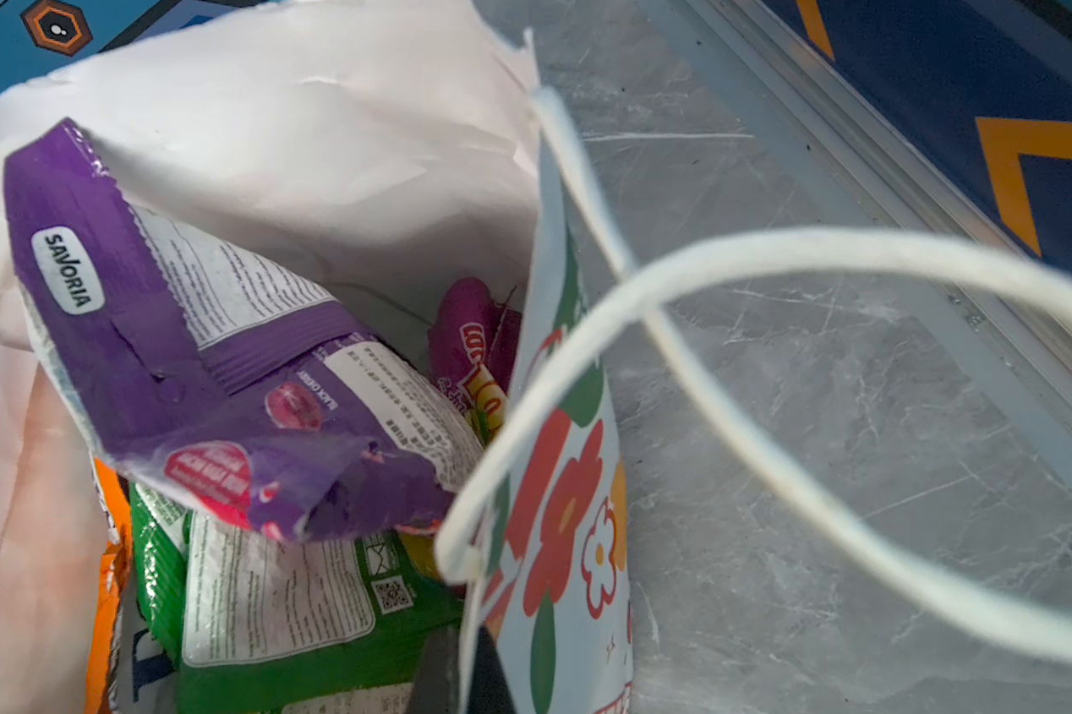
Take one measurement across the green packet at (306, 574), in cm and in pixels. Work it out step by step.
Actual span ≈ 8.4 cm
Endpoints: (140, 609), (407, 554)
Span in pixels = √((407 - 140)² + (609 - 554)²) = 273 px
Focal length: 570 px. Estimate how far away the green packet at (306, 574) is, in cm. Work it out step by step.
Depth = focal length × actual span / span in pixels = 570 × 8.4 / 273 = 17.5 cm
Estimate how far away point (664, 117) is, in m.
0.371
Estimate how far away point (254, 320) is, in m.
0.150
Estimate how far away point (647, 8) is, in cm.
40.1
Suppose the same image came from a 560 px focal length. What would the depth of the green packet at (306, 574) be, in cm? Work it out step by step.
Depth = focal length × actual span / span in pixels = 560 × 8.4 / 273 = 17.2 cm
